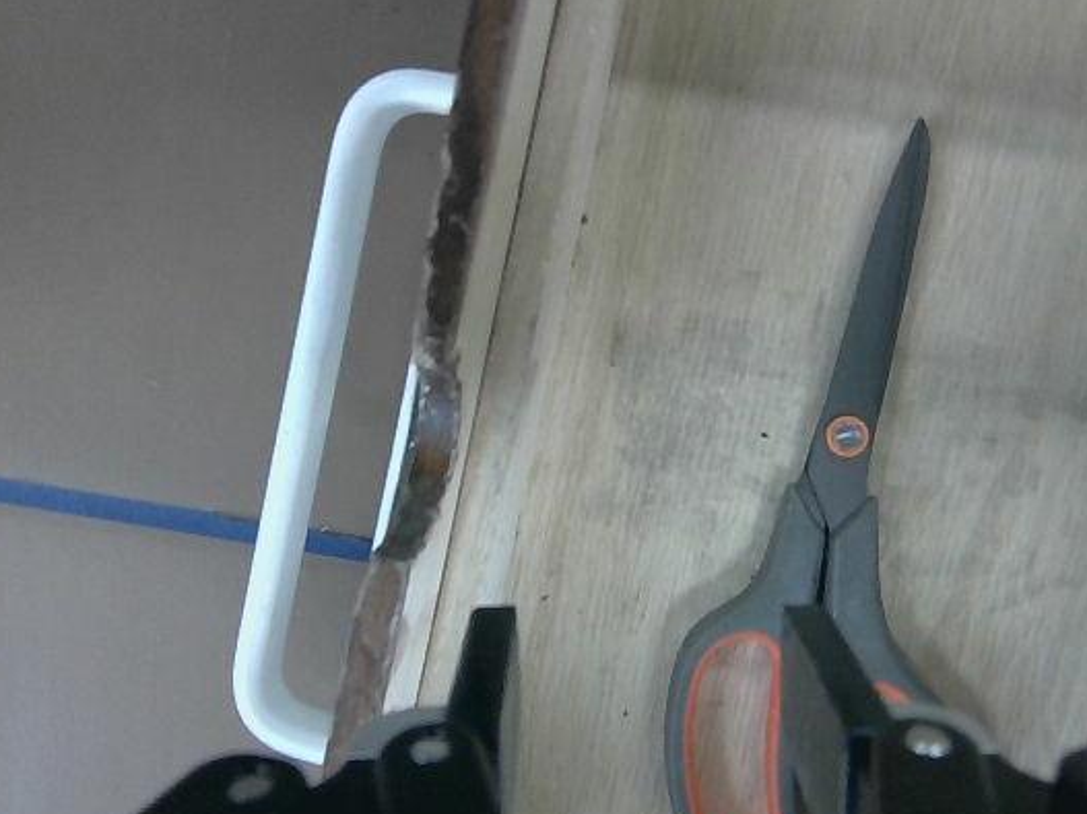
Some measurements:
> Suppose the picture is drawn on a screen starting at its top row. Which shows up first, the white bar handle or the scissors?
The scissors
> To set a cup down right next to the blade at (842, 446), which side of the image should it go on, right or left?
Right
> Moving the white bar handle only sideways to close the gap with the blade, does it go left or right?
Right
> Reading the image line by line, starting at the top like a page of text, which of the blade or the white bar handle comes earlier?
The blade
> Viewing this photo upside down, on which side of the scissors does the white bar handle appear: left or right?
Right
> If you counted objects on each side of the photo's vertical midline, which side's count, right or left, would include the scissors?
Right
